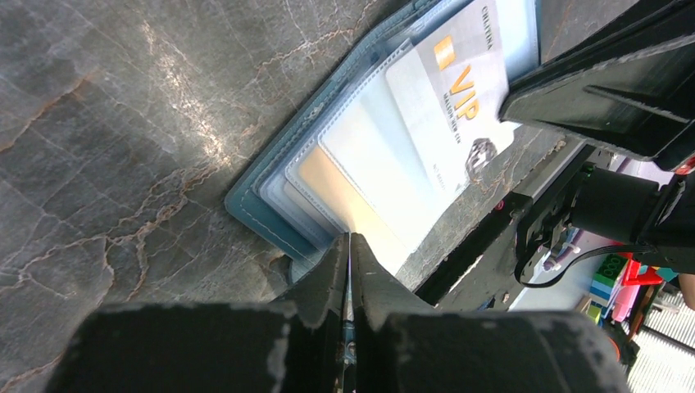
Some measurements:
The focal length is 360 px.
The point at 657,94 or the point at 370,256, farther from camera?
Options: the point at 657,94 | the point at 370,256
the point at 657,94

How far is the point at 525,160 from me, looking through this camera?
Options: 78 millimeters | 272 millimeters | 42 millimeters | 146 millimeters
272 millimeters

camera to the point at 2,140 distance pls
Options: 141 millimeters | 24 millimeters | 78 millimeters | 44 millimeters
78 millimeters

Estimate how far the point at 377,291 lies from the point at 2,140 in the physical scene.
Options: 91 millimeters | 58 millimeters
91 millimeters

